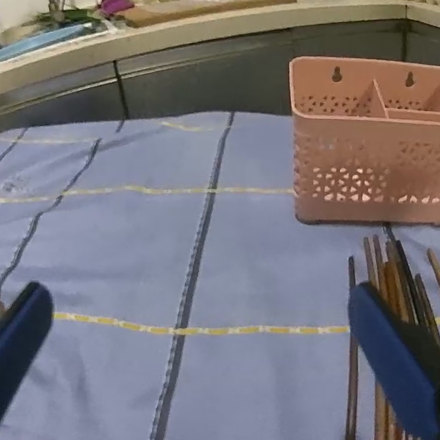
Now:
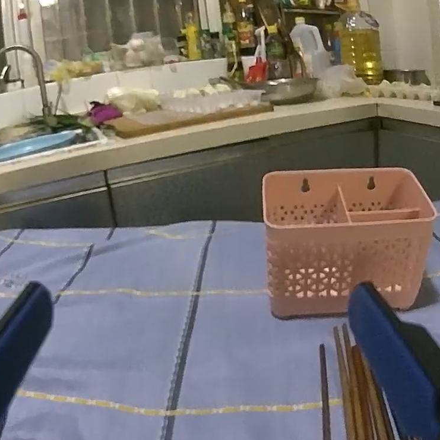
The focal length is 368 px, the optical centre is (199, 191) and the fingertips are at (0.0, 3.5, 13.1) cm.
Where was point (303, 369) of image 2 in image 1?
[330, 284]
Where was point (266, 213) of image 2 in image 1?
[294, 101]
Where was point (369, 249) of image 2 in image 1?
[409, 152]
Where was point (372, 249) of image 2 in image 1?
[413, 152]
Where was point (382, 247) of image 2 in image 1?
[423, 152]
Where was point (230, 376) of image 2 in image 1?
[249, 290]
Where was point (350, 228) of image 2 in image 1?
[388, 125]
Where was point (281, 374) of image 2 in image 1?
[306, 290]
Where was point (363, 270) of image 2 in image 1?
[400, 175]
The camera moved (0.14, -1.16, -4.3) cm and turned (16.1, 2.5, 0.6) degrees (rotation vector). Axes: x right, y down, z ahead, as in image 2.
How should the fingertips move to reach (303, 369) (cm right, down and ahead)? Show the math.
Match in image 1: (330, 284)
Lens distortion: too large to triangulate
Estimated depth ≈ 27.4 cm
Right of the camera ≈ 8.7 cm
Down from the camera ≈ 15.0 cm
From the fingertips = (right, down, depth) − fingertips = (8.7, 15.0, 27.4) − (0.0, 3.5, 13.1) = (8.7, 11.5, 14.3) cm
Would the fingertips close on that exact spot? no
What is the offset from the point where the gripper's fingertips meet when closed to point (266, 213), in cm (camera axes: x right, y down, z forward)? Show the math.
Match in image 1: (294, 101)
Lens distortion: small
Without the rotation = (294, 101) rotated by (-16.1, -2.5, -0.6) degrees = (274, 206)
Shift in x = 274 − 266 = 8 px, too small to triangulate
Estimated depth ≈ 35.3 cm
Right of the camera = (x − centre x) × depth / focal length = (266 − 199) × 35.3 / 368 = 6.4 cm
Down from the camera = (y − centre y) × depth / focal length = (213 − 191) × 35.3 / 368 = 2.1 cm
From the fingertips = (right, down, depth) − fingertips = (6.4, 2.1, 35.3) − (0.0, 3.5, 13.1) = (6.4, -1.4, 22.2) cm
Would the fingertips close on that exact spot? no
